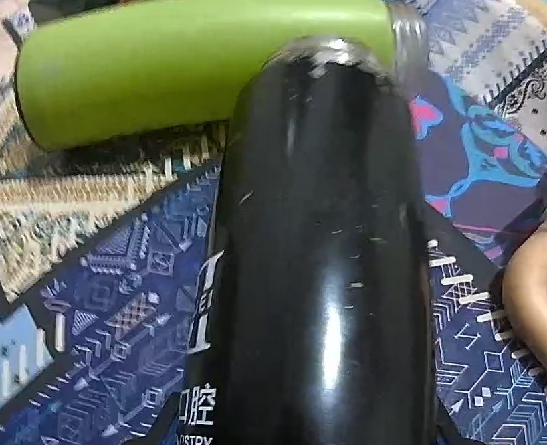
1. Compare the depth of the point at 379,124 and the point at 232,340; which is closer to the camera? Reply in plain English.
The point at 232,340 is nearer the lens.
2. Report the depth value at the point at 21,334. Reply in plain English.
That's 0.135 m.
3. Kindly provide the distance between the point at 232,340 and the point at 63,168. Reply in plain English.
Just about 0.148 m.
